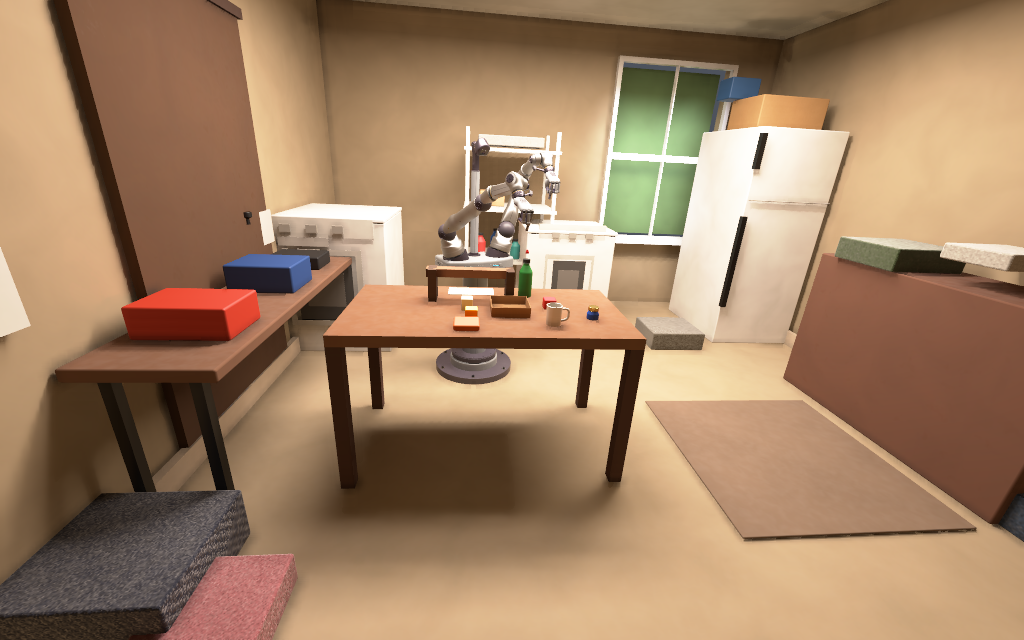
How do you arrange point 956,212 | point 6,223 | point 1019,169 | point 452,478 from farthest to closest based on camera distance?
point 956,212 > point 1019,169 > point 452,478 > point 6,223

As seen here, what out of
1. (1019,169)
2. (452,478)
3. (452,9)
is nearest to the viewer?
(452,478)

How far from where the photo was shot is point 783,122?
327.2cm

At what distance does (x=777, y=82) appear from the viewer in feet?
13.071

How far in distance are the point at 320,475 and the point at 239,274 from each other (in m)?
1.053

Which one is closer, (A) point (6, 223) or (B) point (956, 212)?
(A) point (6, 223)

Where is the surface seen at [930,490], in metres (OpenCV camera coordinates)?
(2.072, 0.844, 2.070)

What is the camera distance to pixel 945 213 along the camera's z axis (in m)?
2.558

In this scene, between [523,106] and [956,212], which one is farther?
[523,106]

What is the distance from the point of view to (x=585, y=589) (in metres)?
1.495

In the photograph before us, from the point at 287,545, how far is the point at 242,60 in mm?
2473

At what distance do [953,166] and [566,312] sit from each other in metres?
2.609

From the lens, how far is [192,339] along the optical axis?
1547 millimetres

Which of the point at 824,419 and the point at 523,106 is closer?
the point at 824,419

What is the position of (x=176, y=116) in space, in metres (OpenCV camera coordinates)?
(-1.437, -0.872, 1.791)

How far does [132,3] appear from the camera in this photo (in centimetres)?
155.1

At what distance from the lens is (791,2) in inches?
120.36

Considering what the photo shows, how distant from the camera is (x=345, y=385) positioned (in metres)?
1.716

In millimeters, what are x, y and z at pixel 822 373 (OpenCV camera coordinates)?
(2061, 355, 2775)

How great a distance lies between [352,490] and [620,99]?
13.474ft

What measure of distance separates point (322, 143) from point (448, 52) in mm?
1376

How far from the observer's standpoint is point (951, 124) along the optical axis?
2.533 m

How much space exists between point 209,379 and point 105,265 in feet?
2.079
